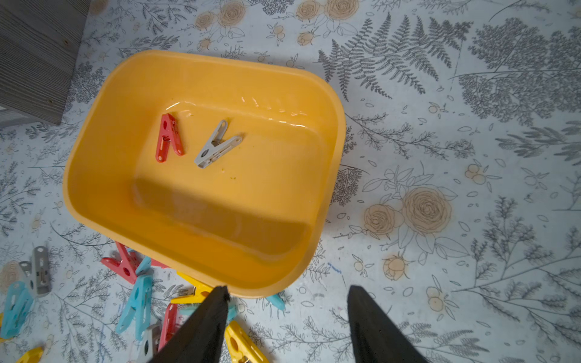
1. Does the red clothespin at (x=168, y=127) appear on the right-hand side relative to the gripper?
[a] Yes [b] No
[b]
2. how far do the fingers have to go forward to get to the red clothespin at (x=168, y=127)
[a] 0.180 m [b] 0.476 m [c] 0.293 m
[a]
